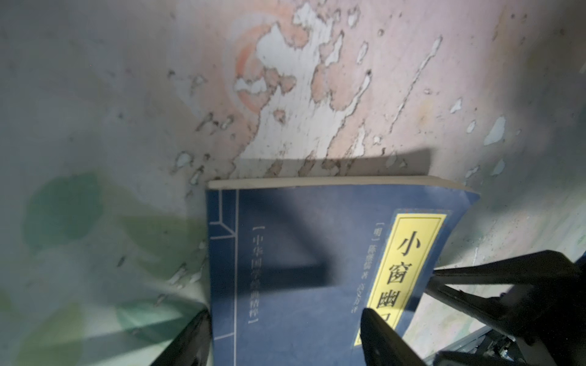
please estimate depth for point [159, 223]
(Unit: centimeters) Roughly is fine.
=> It's roughly 7 cm from the lens.
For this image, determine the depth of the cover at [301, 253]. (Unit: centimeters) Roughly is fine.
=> Somewhere near 8 cm.
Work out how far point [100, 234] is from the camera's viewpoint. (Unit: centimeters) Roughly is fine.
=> Roughly 6 cm from the viewpoint.
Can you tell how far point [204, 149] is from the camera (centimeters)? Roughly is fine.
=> Maybe 7 cm.
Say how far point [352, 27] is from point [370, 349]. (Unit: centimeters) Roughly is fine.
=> Around 11 cm.
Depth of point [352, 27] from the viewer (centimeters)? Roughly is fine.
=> The camera is 7 cm from point [352, 27].
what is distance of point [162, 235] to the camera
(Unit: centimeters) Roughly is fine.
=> 7 cm, roughly.
